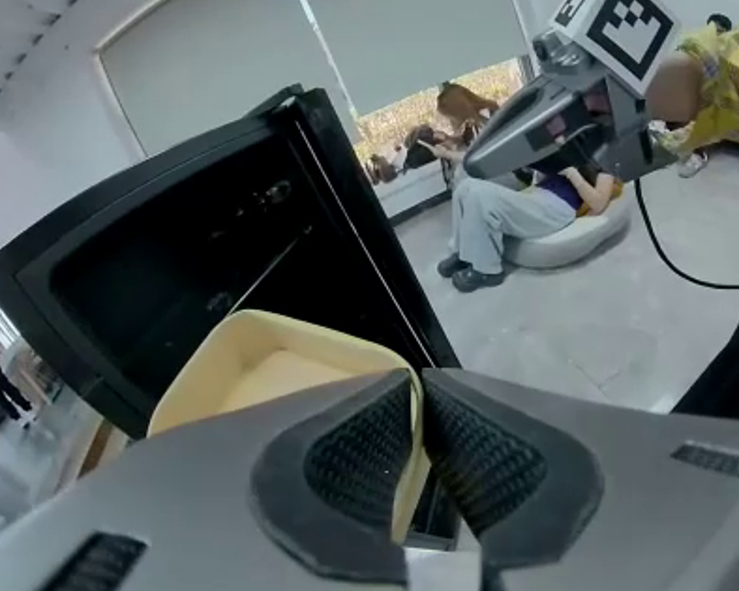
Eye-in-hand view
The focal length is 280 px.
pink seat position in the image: No pink seat in view.
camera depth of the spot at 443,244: 1.82 m.
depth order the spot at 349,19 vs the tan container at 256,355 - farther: The spot at 349,19.
